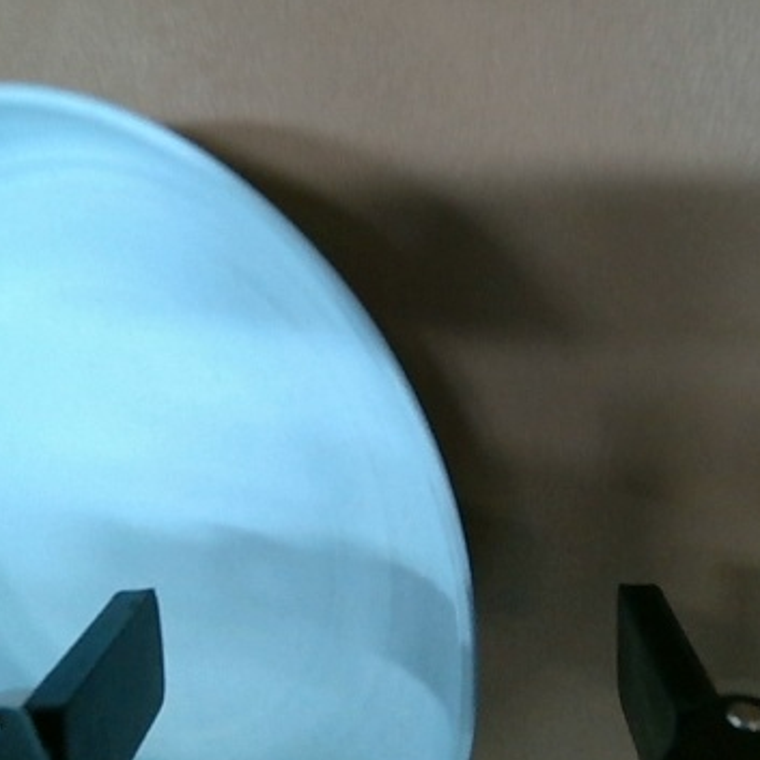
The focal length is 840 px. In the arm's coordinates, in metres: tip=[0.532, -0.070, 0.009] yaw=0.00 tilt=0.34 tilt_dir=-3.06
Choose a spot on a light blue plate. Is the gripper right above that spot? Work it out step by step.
Light blue plate: pixel (59, 371)
Spot straight below the gripper: (411, 582)
Gap right in the image ≈ -0.092 m
Gap up in the image ≈ 0.039 m
Image right, in the arm's axes = (cos(yaw), sin(yaw)) = (cos(0.00), sin(0.00)) = (1.000, 0.000)
Image up, in the arm's axes = (-sin(yaw), cos(yaw)) = (0.000, 1.000)
Move = gap right * image right + gap up * image up = -0.092 * (1.000, 0.000) + 0.039 * (0.000, 1.000) = (-0.092, 0.039) m
Goal = tip + move = (0.532, -0.070) + (-0.092, 0.039) = (0.440, -0.031) m
Length of the move = sqrt((-0.092)^2 + 0.039^2) = 0.100 m
Lined up (within 0.02 m)? 0.100 >= 0.02, so no
